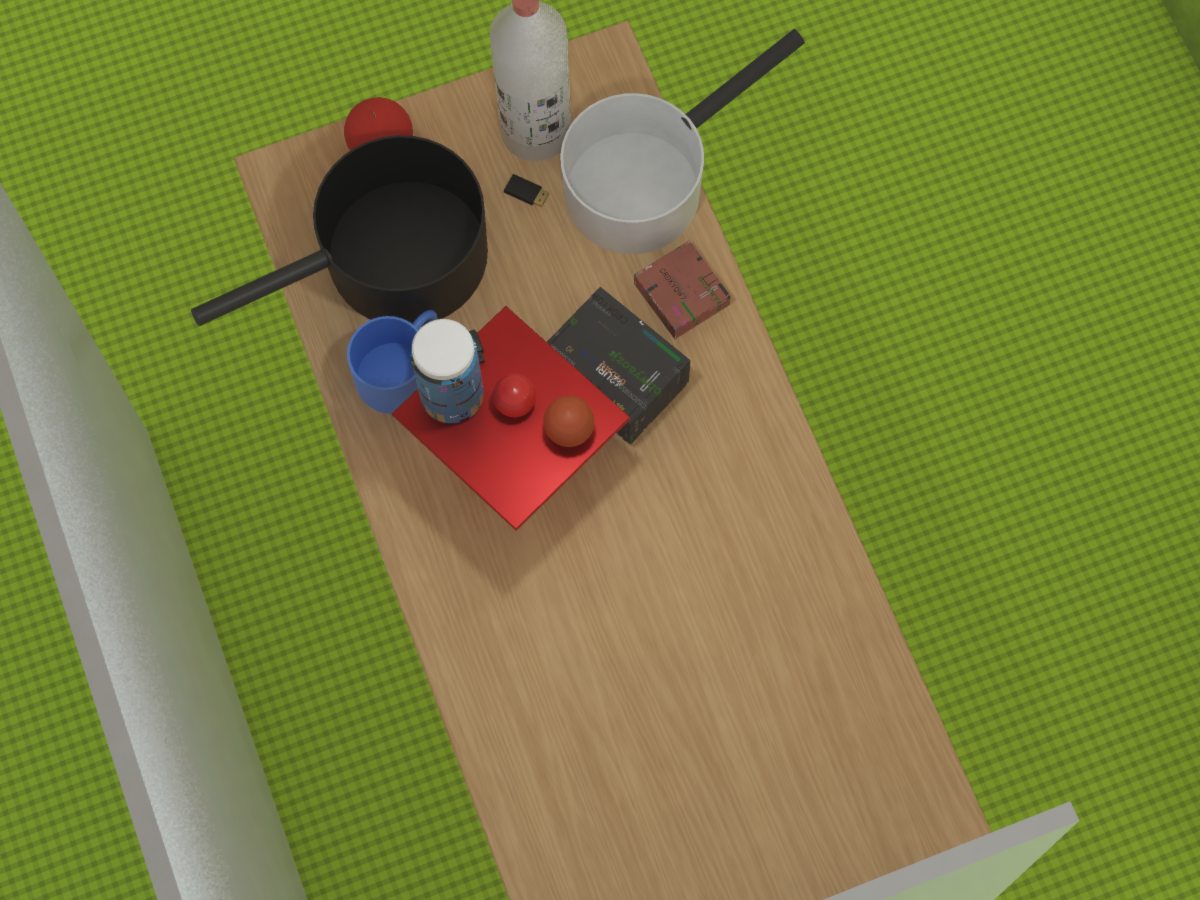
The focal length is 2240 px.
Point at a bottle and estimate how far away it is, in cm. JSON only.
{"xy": [531, 78], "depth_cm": 256.3}
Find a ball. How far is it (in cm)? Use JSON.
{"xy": [568, 421], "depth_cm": 245.1}
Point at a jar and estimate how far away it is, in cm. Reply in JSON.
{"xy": [447, 371], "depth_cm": 237.6}
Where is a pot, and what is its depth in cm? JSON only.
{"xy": [388, 234], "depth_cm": 272.4}
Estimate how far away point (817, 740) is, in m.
2.515
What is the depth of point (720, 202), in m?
3.560
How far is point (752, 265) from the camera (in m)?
3.523
